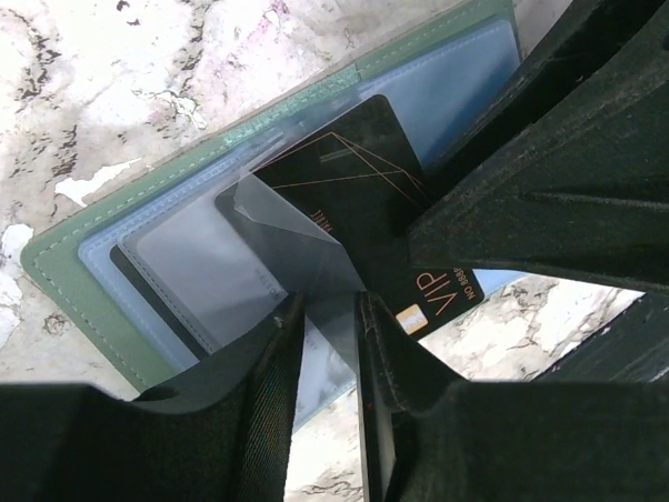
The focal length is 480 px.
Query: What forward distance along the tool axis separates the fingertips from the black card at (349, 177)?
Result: The black card at (349, 177): 2.1 centimetres.
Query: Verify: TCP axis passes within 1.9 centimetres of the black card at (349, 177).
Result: No
